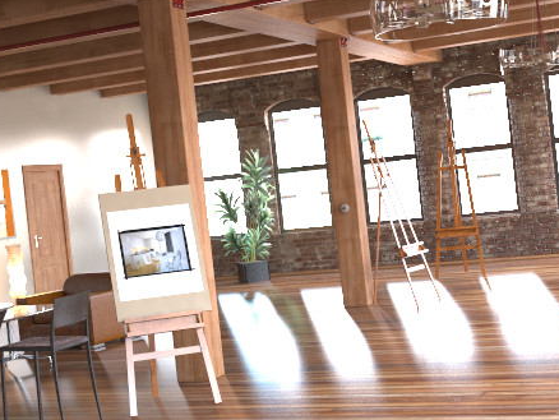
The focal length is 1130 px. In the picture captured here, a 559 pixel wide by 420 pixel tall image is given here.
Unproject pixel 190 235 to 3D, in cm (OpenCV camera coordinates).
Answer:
(-65, 19, 826)

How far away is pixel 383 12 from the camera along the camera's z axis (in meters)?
6.60

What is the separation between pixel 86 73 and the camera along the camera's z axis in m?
14.2

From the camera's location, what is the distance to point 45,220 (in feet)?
51.5

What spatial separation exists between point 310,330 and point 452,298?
229 cm

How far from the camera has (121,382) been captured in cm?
932

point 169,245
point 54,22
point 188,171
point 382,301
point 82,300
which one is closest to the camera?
point 82,300

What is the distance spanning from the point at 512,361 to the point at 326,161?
10.1 m

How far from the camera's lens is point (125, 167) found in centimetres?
1801

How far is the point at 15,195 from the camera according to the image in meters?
15.1

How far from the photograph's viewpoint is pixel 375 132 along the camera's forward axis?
18097mm

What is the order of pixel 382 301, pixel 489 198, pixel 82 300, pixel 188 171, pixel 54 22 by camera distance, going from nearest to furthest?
pixel 82 300 < pixel 188 171 < pixel 54 22 < pixel 382 301 < pixel 489 198

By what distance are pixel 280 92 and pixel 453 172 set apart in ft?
12.6

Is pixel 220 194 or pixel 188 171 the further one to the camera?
pixel 220 194

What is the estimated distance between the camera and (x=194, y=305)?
8.13 metres

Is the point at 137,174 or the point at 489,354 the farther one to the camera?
the point at 489,354

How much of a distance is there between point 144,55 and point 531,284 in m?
6.57

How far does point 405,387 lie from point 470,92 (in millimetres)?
10249

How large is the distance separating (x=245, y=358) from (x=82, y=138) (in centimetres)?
768

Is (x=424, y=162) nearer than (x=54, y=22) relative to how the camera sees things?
No

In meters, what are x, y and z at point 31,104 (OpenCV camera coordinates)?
(-3.47, -1.48, 15.60)

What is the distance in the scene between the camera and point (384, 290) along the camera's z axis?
48.0 feet

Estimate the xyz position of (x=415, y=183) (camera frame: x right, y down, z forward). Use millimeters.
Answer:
(2111, -423, 17902)
